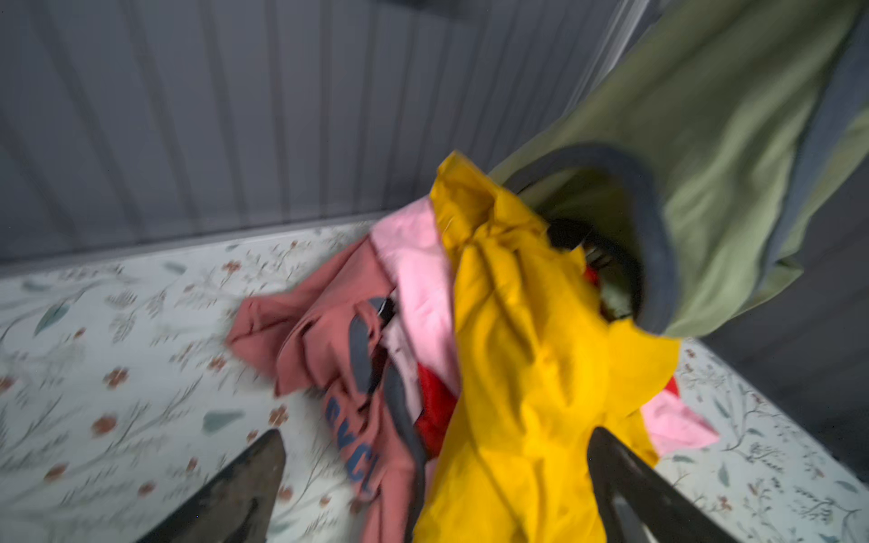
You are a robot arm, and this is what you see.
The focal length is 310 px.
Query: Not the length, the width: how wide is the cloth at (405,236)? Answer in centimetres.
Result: 5.1 cm
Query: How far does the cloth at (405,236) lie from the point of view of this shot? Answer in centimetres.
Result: 33.9 cm
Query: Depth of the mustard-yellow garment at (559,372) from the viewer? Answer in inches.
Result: 8.0 in
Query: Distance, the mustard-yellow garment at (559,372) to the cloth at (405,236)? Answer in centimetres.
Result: 20.4 cm
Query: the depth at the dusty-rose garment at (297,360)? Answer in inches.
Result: 10.5 in
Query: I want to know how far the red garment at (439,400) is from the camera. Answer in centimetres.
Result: 26.8 cm
